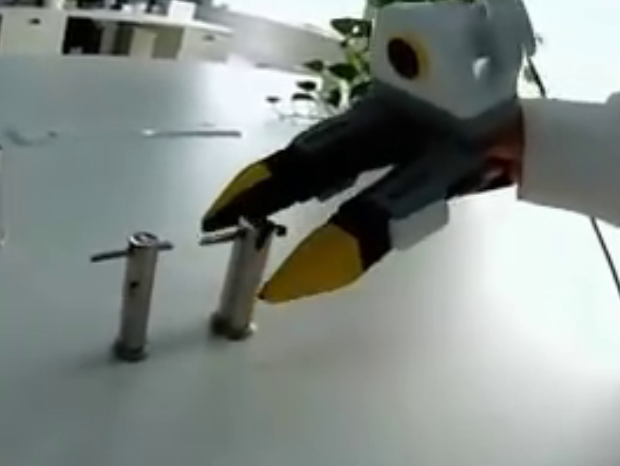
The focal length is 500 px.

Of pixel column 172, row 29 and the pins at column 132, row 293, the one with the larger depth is pixel column 172, row 29.
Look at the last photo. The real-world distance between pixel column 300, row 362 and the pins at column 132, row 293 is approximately 10.2 centimetres.
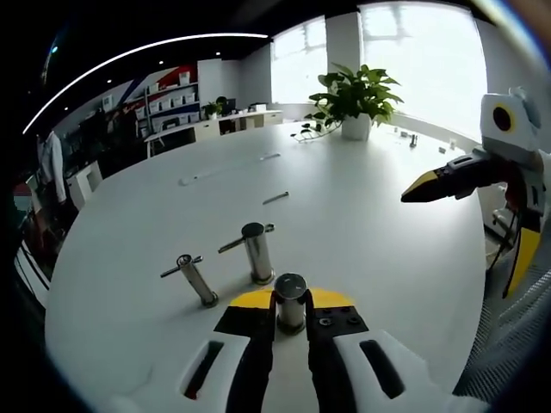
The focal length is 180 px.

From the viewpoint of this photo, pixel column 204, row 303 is 14.9 centimetres away.
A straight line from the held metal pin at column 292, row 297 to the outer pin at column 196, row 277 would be 8.1 centimetres long.
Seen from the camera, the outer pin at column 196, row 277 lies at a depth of 12.8 centimetres.
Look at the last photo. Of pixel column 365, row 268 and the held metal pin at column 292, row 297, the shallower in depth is the held metal pin at column 292, row 297.
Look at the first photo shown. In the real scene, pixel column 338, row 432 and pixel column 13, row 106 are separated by 57.4 centimetres, point to point.
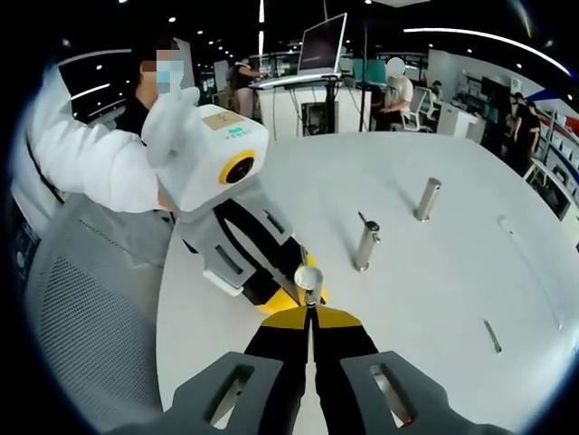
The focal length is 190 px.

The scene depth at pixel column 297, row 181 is 33.1 centimetres.
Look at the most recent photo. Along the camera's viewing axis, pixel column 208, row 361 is 12.9 centimetres out.
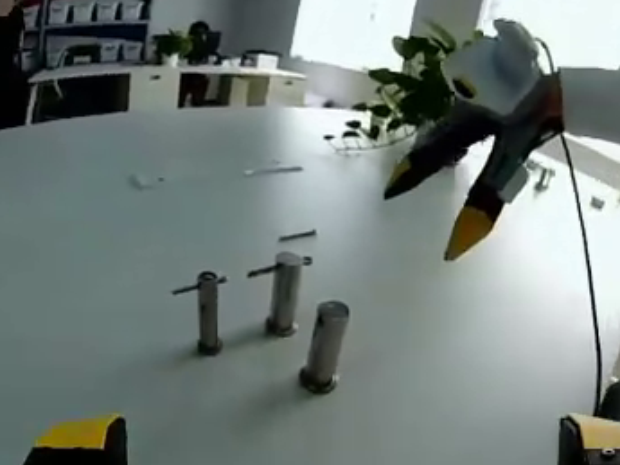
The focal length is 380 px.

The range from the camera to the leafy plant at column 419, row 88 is 83.3 centimetres.
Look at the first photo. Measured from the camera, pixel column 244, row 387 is 23.2 centimetres away.
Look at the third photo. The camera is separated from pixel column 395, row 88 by 144.1 centimetres.
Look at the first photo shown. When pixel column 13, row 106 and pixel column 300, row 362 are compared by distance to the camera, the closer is pixel column 300, row 362.
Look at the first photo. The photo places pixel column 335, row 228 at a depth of 23.4 centimetres.
